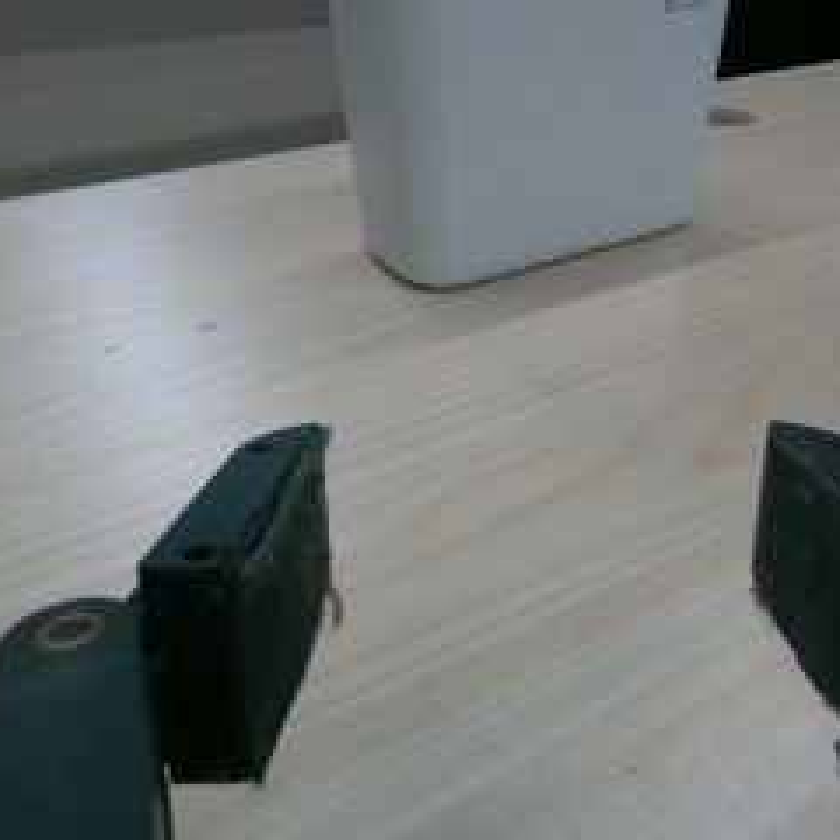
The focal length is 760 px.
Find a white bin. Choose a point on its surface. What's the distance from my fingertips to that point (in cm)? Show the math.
Where the fingertips would meet: at (547, 470), depth ≈ 11.4 cm
White bin: at (530, 134), depth ≈ 26.7 cm
Forward = object depth − fingertip depth = 26.7 − 11.4 = 15.3 cm
Right of the fingertips ≈ 0.7 cm
Down from the fingertips ≈ -10.8 cm
Distance = √(forward² + right² + down²) = √(15.3² + 0.7² + (-10.8)²) = 18.7 cm
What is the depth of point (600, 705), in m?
0.144
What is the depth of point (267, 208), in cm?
37.6
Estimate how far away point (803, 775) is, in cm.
13.2
